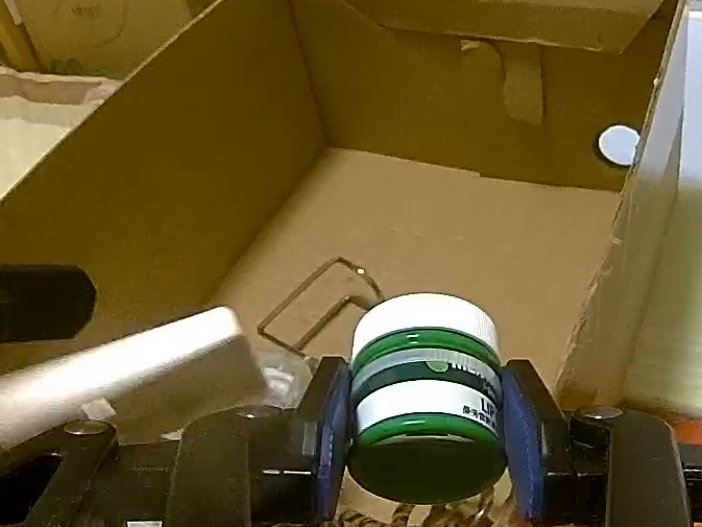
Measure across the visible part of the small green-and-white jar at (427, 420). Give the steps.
True size ≈ 3.8 cm
Endpoints: (427, 293), (427, 504)
Apparent size = 504 - 293 = 211 px
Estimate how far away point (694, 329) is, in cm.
33.0
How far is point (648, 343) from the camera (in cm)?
33.0
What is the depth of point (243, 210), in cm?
40.0
